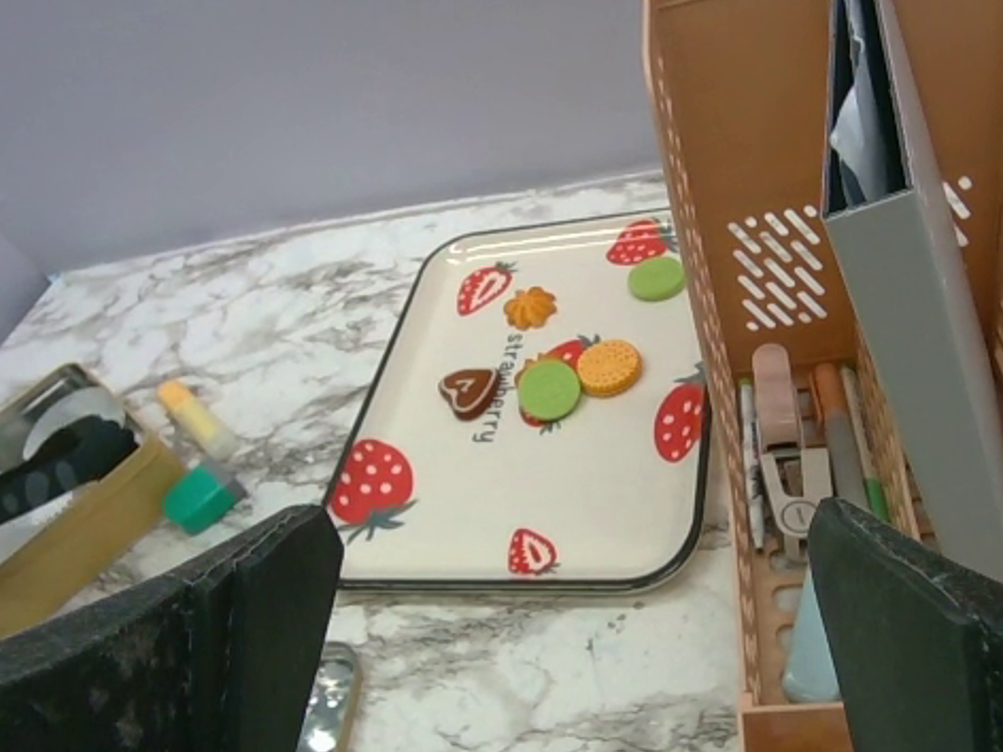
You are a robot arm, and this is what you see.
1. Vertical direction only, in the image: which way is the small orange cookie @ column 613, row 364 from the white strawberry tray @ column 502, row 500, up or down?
up
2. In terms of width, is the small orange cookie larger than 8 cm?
no
